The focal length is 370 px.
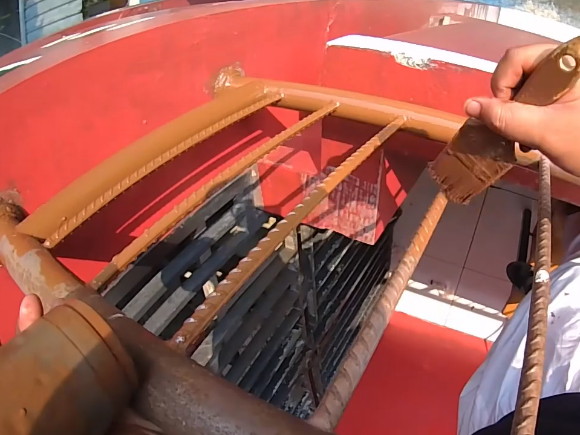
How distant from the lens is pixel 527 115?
0.182 m

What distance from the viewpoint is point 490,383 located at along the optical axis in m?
0.487

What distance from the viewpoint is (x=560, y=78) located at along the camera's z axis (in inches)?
6.19

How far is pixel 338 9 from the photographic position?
83.3cm

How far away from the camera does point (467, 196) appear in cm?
29.1

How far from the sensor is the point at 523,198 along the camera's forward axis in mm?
1675

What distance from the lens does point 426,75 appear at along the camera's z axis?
19.78 inches

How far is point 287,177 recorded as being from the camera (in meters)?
0.774

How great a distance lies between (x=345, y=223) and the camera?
745 millimetres
